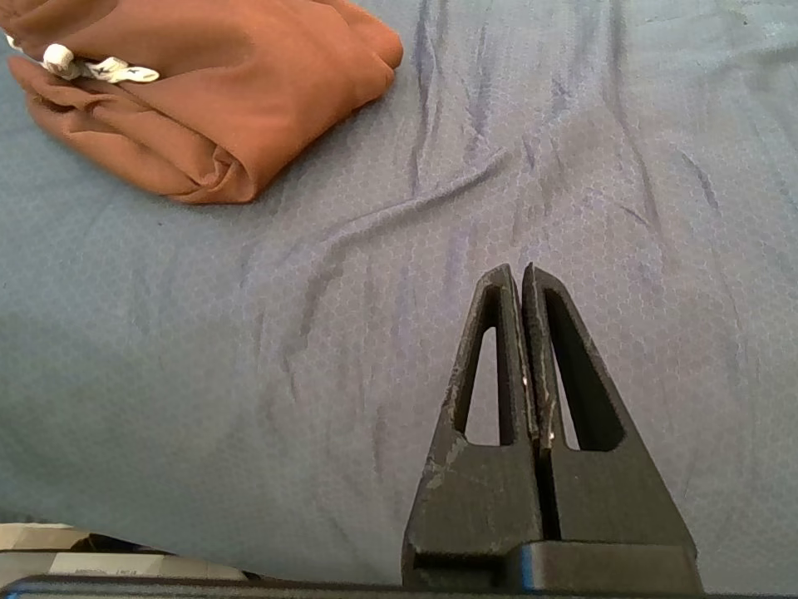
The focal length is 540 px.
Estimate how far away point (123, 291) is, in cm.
30.2
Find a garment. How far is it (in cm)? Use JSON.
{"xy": [271, 65], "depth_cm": 32.1}
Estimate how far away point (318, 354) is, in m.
0.283
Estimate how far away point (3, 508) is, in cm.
36.3
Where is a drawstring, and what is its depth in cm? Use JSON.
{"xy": [112, 71], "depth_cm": 34.6}
